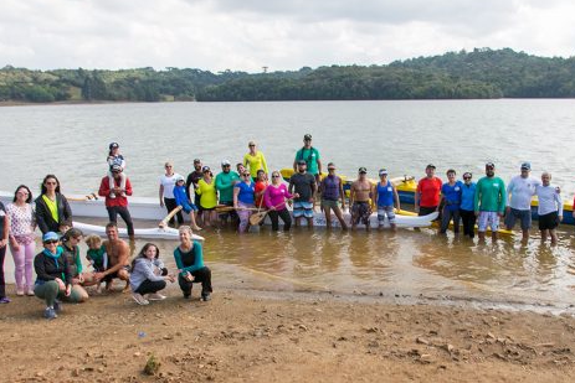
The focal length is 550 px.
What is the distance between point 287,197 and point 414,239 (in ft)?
9.60

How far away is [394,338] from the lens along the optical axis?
6.13m

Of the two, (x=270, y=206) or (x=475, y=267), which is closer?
(x=475, y=267)

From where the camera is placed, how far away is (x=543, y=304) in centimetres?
752

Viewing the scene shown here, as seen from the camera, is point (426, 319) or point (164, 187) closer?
point (426, 319)

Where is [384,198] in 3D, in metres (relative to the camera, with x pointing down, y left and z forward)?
(0.17, -2.17, 12.17)

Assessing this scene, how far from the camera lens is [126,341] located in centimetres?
626

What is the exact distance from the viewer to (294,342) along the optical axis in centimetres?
606

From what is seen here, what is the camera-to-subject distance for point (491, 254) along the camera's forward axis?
10.2 metres

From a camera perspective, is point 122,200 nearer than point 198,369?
No

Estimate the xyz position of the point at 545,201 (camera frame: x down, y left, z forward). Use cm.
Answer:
(20, -514, 1059)

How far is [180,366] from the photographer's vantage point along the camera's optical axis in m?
5.48

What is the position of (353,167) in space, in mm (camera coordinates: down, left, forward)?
(-1249, -3502, 28926)

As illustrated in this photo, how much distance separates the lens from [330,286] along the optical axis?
337 inches

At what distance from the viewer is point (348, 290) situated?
837 cm

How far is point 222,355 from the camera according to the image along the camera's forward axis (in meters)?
5.76

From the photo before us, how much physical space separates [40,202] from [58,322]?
222 centimetres

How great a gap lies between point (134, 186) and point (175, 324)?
1776cm

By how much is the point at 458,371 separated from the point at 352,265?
4.54m

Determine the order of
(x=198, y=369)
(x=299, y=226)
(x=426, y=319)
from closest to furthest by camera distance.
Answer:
(x=198, y=369) < (x=426, y=319) < (x=299, y=226)

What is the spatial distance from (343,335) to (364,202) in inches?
238

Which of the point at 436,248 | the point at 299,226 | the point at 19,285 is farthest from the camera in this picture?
the point at 299,226

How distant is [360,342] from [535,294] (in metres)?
3.51
